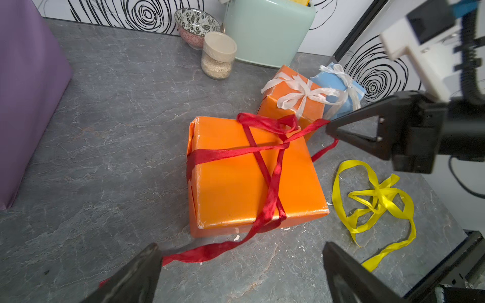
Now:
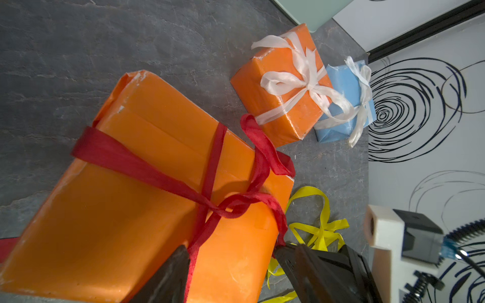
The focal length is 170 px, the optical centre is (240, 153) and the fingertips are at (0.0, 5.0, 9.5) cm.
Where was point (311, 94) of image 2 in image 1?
[310, 97]
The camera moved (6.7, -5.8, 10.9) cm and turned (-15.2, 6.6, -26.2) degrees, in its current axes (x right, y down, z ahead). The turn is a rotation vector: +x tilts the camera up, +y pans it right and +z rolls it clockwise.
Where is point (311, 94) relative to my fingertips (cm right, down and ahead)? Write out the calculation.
Same point in image 1: (310, 97)
Lens distortion: small, but non-square pixels can throw off triangulation
Estimated depth ≈ 26.7 cm
Right of the camera ≈ 11.1 cm
Down from the camera ≈ -8.7 cm
Offset = (right, down, depth) - fingertips = (11.1, -8.7, 26.7) - (0.0, 5.0, 9.5) = (11.1, -13.7, 17.2) cm
Is that point where the fingertips would close? no
